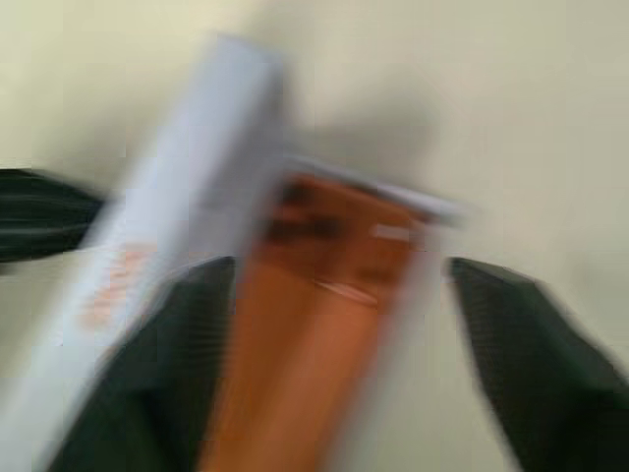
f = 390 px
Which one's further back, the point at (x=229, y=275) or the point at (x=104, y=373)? point at (x=229, y=275)
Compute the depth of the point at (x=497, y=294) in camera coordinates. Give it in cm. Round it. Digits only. 8
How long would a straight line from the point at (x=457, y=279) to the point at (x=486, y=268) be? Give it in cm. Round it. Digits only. 1
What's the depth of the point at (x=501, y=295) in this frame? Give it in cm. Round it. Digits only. 8
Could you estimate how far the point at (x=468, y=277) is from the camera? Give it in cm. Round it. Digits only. 9
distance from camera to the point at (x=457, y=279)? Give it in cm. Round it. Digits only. 10
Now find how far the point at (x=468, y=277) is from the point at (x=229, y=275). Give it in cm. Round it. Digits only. 6
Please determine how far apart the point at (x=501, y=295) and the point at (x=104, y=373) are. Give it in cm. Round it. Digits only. 7
